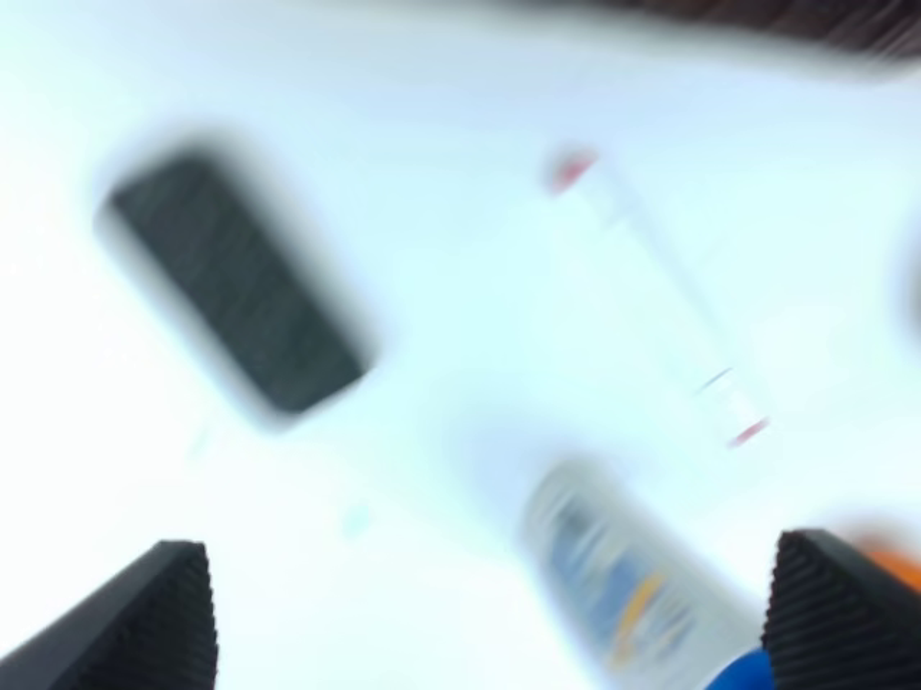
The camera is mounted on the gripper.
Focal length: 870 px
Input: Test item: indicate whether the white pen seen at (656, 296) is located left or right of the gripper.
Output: Right.
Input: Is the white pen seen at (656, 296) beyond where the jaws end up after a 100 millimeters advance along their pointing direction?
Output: Yes.
